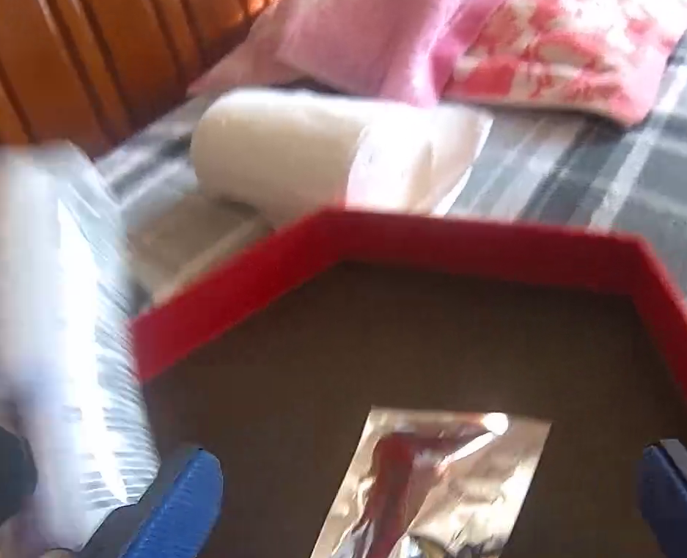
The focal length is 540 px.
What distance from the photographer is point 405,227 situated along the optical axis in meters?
0.238

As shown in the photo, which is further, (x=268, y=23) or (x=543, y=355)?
(x=268, y=23)

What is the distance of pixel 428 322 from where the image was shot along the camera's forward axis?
0.223m

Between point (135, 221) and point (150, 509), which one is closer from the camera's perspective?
point (150, 509)

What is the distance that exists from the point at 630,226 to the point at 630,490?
0.457 feet

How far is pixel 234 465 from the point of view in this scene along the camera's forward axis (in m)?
0.200

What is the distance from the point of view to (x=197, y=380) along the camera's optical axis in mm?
237

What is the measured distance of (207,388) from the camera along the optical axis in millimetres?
232

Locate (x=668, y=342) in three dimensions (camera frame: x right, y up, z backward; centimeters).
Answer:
(11.6, -2.3, -17.0)

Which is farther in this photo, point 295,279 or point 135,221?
point 135,221

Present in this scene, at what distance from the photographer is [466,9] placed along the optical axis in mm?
381

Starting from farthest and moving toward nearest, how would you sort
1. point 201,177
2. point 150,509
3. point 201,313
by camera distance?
point 201,177 → point 201,313 → point 150,509

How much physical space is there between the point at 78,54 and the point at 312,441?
47.4 centimetres

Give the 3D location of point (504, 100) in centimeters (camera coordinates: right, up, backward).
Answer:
(10.9, 12.5, -35.2)

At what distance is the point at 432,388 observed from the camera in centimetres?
19.9

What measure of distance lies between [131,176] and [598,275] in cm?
35.8

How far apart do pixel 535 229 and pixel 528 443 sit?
85 mm

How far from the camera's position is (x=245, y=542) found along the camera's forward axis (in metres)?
0.175

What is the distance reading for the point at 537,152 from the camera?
0.302 m

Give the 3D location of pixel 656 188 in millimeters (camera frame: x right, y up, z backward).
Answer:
(163, 49, -250)

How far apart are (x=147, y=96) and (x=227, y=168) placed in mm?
299

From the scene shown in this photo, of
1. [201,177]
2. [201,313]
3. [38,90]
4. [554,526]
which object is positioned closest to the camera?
[554,526]

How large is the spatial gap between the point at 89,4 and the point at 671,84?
1.767ft
